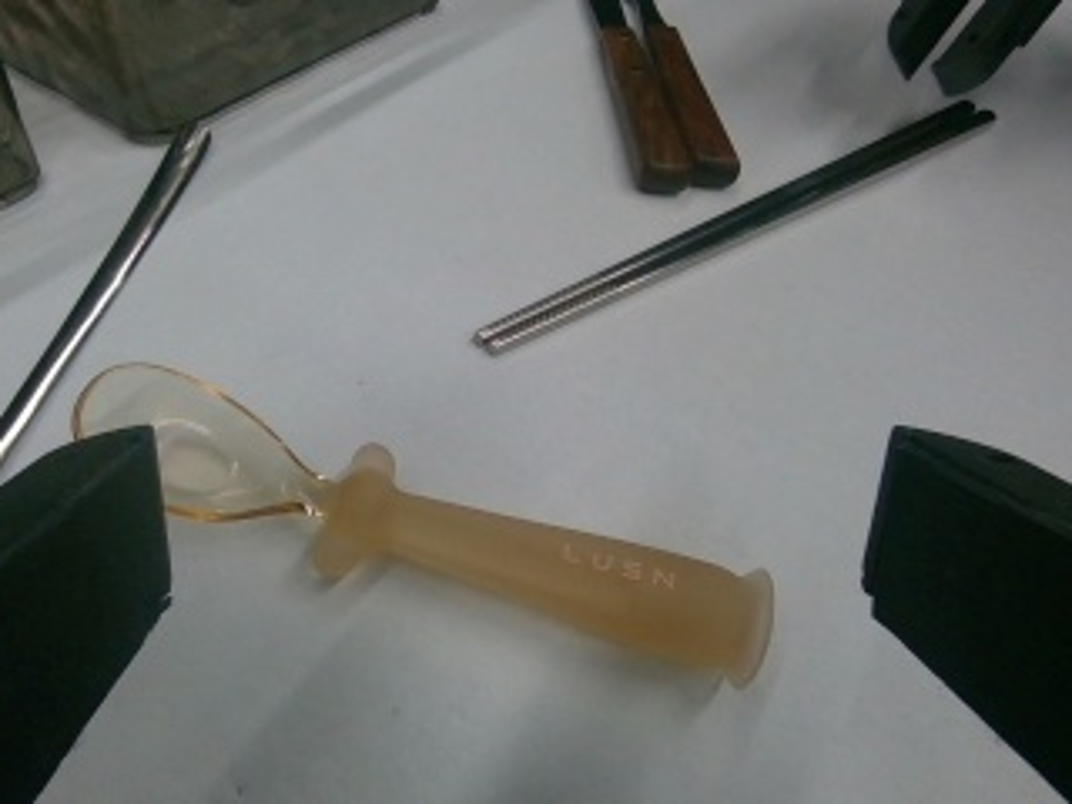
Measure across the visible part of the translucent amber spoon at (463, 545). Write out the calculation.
Real size: about 14.3 cm
Edges: (74, 413), (765, 648)
Size in pixels = sqrt((765 - 74)^2 + (648 - 413)^2) = 730 px
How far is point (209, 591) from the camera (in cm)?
13.3
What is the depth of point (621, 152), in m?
0.24
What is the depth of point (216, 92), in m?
0.22
